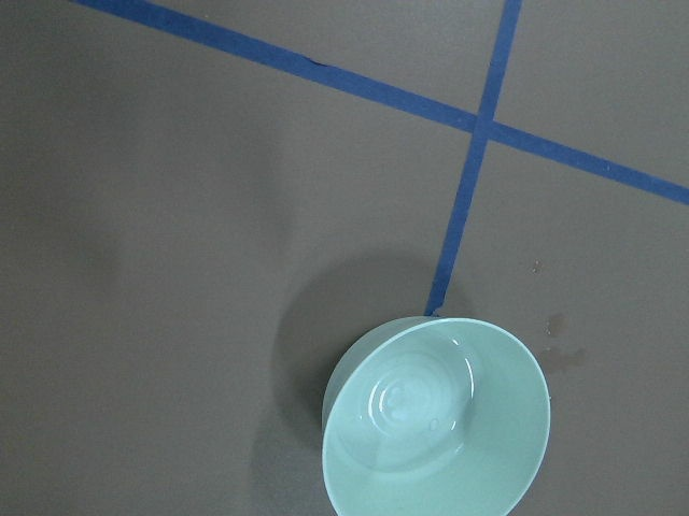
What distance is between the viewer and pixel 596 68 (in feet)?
0.92

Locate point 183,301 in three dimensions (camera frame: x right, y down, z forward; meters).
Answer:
(-0.076, 0.020, 0.237)

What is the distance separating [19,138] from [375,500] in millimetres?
237

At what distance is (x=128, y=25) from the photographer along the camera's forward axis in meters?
0.21

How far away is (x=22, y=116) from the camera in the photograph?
20.8cm

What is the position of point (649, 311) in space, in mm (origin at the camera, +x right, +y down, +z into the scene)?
(194, 32, 317)

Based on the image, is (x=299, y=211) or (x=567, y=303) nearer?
(x=299, y=211)

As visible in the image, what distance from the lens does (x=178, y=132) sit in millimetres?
225

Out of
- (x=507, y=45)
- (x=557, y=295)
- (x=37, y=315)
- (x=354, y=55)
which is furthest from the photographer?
(x=557, y=295)

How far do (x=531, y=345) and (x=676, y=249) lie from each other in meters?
0.12

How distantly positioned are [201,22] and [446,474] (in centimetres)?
26.0

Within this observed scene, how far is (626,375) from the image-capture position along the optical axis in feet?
1.05

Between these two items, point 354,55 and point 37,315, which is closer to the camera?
point 37,315

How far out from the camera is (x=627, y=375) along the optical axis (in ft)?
1.05

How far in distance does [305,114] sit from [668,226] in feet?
0.78

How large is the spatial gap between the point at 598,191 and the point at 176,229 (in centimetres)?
23.6

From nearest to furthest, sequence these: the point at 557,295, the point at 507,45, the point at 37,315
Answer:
1. the point at 37,315
2. the point at 507,45
3. the point at 557,295

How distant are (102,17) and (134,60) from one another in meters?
0.02

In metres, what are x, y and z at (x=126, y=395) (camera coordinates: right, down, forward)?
(-0.103, 0.064, 0.237)

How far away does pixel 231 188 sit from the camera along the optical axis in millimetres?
235

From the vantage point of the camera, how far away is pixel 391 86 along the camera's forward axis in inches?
9.79

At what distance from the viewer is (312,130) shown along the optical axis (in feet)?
0.79

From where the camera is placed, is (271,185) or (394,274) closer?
(271,185)
